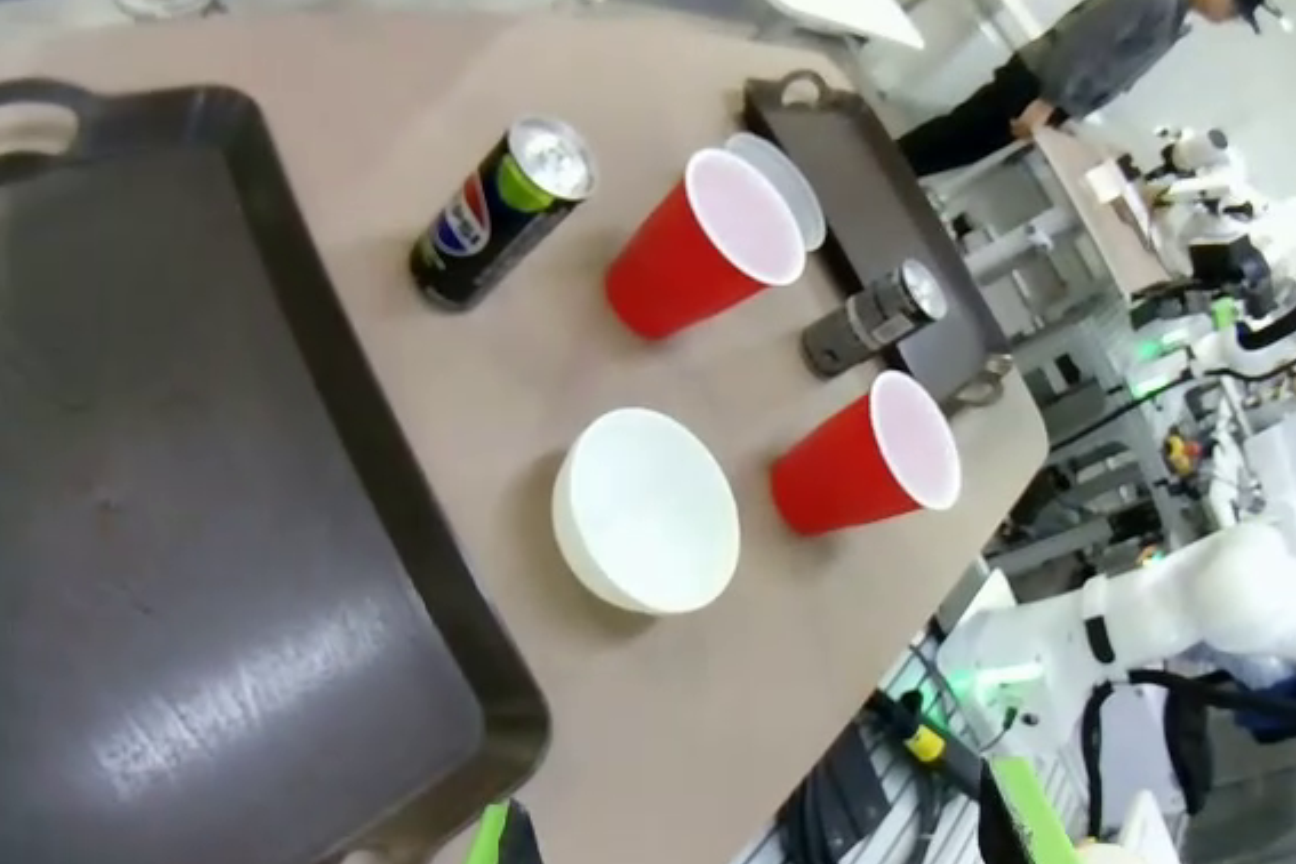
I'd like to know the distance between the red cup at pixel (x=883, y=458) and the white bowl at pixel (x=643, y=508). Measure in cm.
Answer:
15.8 cm
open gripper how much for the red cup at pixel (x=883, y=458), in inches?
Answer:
3.2 in
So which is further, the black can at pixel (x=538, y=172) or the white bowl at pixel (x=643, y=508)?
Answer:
The white bowl
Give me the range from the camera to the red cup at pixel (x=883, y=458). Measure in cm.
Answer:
51.8 cm
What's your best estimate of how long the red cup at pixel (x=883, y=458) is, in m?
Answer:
0.129 m
